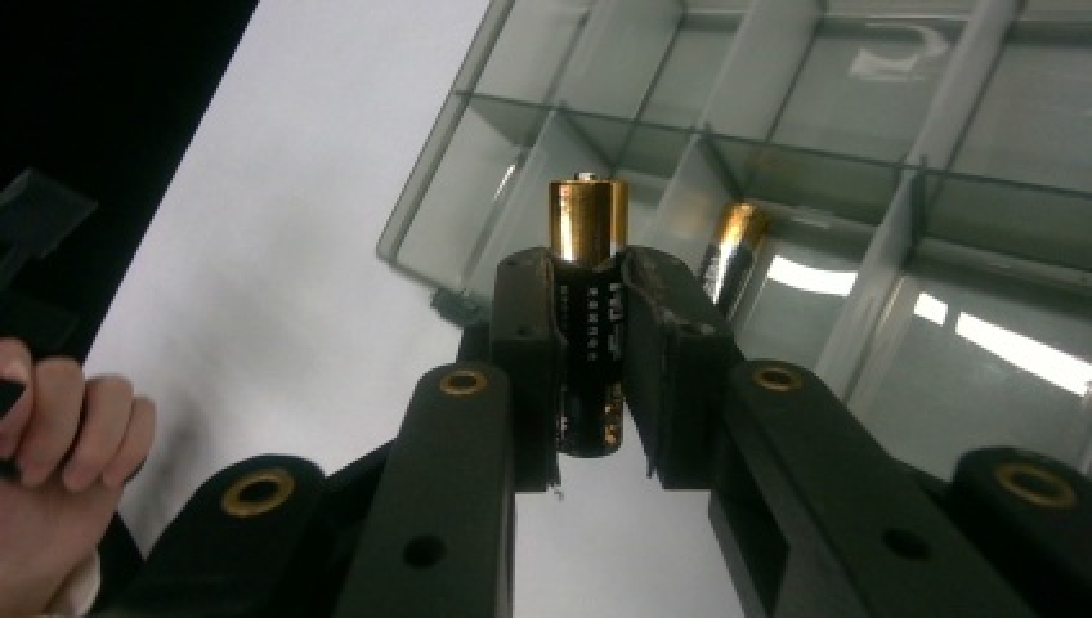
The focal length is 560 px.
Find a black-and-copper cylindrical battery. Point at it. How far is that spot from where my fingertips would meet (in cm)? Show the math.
Where the fingertips would meet: at (589, 341), depth: about 11.2 cm
Black-and-copper cylindrical battery: at (740, 227), depth: about 15.8 cm
Forward = object depth - fingertip depth = 15.8 - 11.2 = 4.6 cm
Right of the fingertips: about 4.6 cm
Down from the fingertips: about -2.9 cm
Distance = sqrt(forward^2 + right^2 + down^2) = sqrt(4.6^2 + 4.6^2 + (-2.9)^2) = 7.1 cm
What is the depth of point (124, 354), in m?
0.381
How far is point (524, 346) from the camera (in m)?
0.076
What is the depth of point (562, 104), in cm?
16.8
